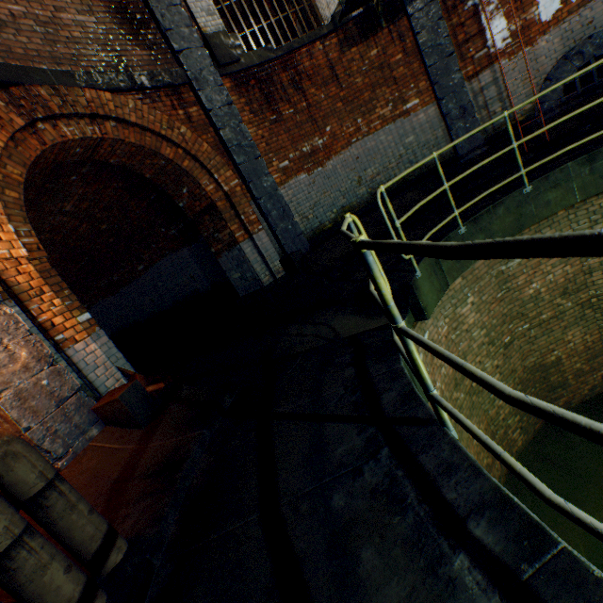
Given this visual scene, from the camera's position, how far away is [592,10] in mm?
6438

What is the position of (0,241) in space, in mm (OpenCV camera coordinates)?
(-3243, -645, 3248)

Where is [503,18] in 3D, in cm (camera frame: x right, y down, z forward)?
(466, -653, 695)

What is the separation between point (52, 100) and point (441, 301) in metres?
6.70

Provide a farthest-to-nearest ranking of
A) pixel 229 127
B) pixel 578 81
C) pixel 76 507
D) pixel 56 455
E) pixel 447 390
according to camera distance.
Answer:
pixel 578 81 > pixel 229 127 > pixel 447 390 > pixel 56 455 > pixel 76 507

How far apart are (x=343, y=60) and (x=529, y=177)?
17.0 feet

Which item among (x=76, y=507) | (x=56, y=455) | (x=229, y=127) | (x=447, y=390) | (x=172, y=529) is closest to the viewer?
(x=76, y=507)

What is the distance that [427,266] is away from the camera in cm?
446

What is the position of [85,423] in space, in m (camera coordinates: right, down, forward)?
(-2.30, 1.30, 3.21)

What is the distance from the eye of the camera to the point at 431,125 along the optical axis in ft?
26.0

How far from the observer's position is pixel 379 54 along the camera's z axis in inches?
293

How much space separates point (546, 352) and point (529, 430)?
5.63 ft

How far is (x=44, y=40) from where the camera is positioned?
4.56 meters

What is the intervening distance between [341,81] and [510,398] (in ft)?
28.7

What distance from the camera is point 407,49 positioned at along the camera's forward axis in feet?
24.4

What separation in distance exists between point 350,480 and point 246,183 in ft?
20.4

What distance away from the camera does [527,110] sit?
7512 mm

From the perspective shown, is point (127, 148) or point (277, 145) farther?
point (277, 145)

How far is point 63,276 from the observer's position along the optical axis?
11.4 metres

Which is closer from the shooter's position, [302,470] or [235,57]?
[302,470]

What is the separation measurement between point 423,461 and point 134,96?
6976 millimetres

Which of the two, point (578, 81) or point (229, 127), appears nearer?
point (229, 127)

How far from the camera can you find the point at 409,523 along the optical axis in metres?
1.41
